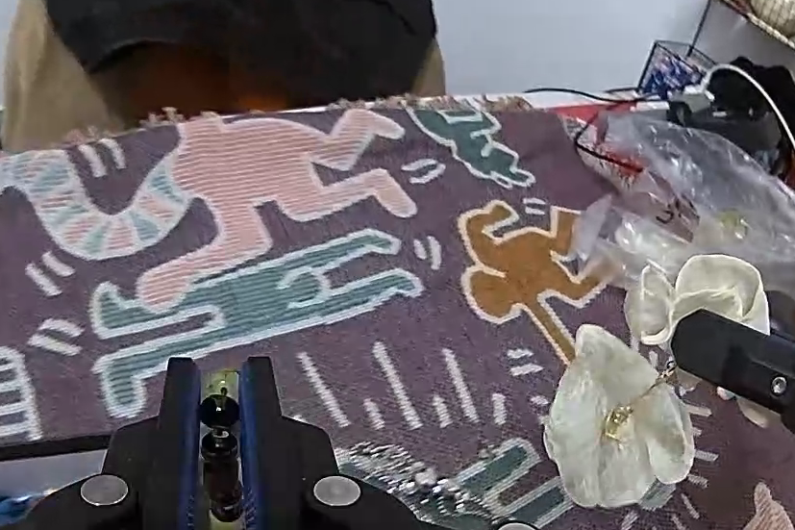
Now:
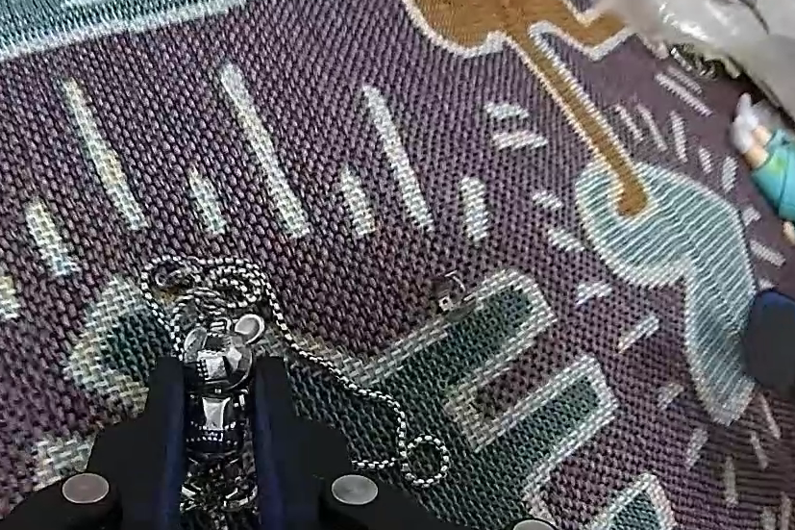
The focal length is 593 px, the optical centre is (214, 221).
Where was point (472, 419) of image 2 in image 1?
[496, 506]
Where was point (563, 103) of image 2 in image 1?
[554, 342]
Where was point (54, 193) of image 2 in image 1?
[303, 410]
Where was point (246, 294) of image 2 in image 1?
[398, 459]
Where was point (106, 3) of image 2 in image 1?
[311, 306]
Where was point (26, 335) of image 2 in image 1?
hidden
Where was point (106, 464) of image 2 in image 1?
on the gripper
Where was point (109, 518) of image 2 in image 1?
on the gripper
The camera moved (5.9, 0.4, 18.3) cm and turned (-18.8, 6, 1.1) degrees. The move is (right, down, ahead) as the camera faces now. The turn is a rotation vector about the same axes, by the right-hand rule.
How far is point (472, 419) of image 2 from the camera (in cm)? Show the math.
Match in image 1: (496, 506)
Lens distortion: too large to triangulate
Estimated depth ≈ 13.6 cm
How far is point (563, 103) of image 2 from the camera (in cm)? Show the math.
Match in image 1: (554, 342)
Lens distortion: too large to triangulate
Estimated depth ≈ 20.3 cm
